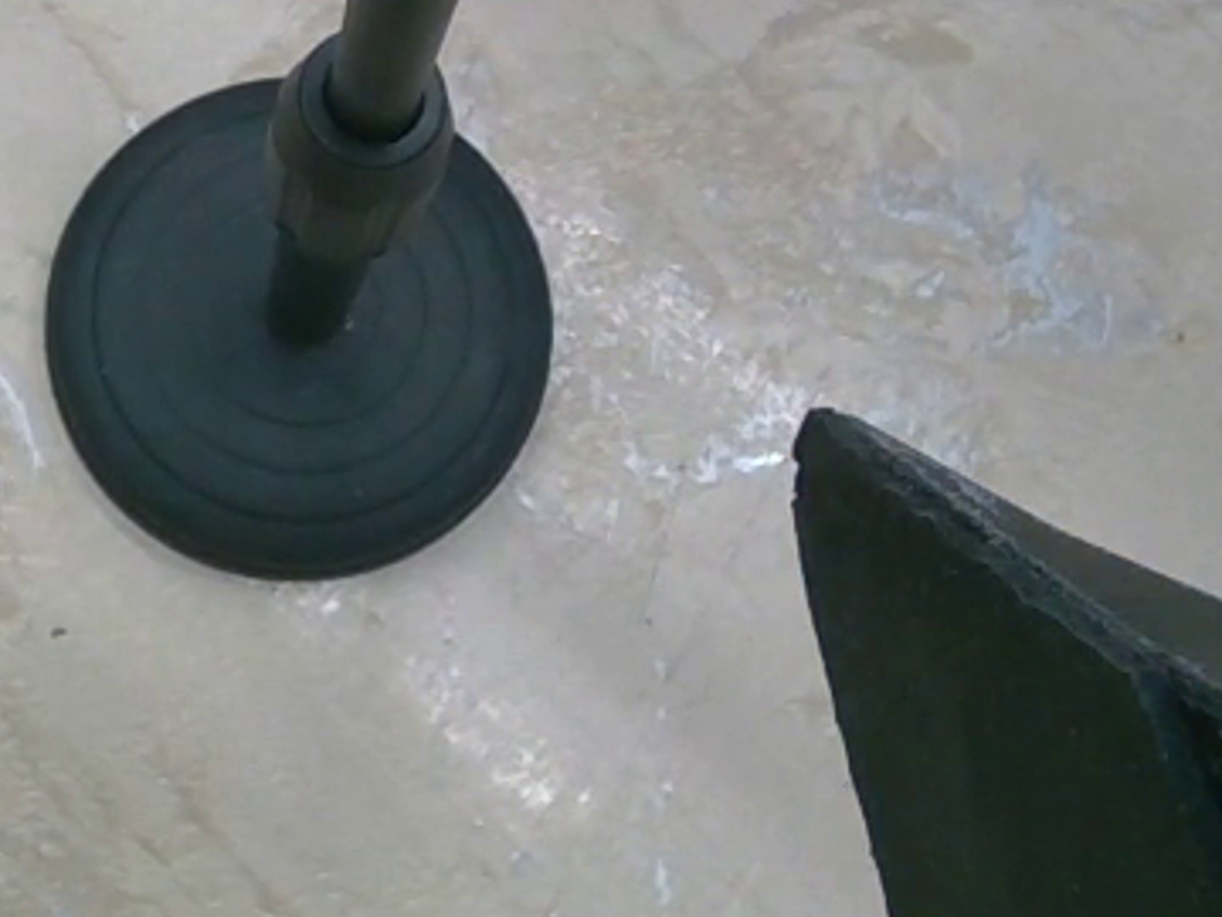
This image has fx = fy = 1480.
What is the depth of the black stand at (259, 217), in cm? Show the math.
Physical span ≈ 9.8 cm
Edges: (63, 240), (509, 190)
Span in pixels = sqrt((509 - 63)^2 + (240 - 190)^2) = 449 px
Depth = focal length * physical span / span in pixels = 1480 * 9.8 / 449 = 32.3 cm
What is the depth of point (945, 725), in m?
0.110
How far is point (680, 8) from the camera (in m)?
0.358
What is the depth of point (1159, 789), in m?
0.080
